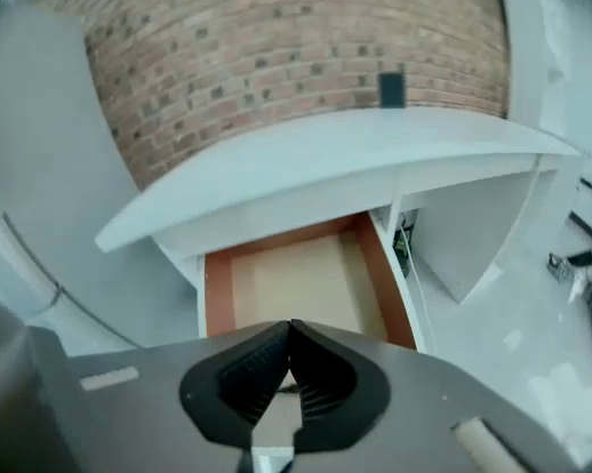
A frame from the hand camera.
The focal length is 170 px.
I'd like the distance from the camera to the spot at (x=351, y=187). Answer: In this image, the depth of the spot at (x=351, y=187) is roughly 19.1 cm.
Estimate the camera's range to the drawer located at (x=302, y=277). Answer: The distance from the camera to the drawer located at (x=302, y=277) comes out to 36.1 cm.
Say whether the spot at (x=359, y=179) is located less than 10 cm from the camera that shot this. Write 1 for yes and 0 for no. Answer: 0
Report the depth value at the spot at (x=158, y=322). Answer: Judging by eye, the spot at (x=158, y=322) is 48.0 cm from the camera.
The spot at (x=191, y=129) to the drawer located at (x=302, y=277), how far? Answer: As the crow flies, the spot at (x=191, y=129) to the drawer located at (x=302, y=277) is 69.1 cm.
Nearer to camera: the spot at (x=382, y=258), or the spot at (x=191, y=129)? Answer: In the comparison between the spot at (x=382, y=258) and the spot at (x=191, y=129), the closer to the camera is the spot at (x=382, y=258).
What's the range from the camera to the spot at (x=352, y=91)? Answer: The distance from the camera to the spot at (x=352, y=91) comes out to 56.8 cm.
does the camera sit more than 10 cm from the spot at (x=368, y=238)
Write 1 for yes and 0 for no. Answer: 1
